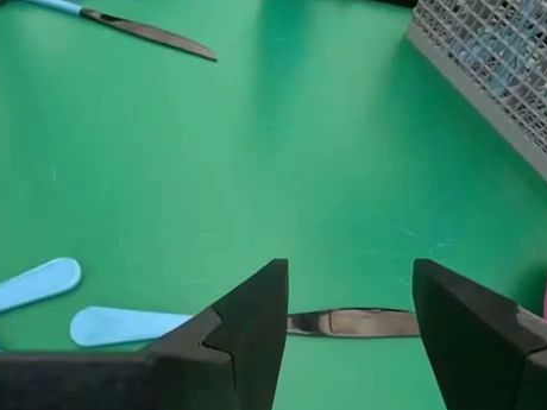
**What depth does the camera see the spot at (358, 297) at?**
10.1 inches.

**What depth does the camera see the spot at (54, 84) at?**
12.8 inches.

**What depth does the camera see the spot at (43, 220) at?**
10.2 inches.

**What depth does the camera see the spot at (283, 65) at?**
15.2 inches.

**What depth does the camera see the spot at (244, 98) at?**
13.8 inches.

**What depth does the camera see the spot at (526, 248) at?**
11.9 inches.

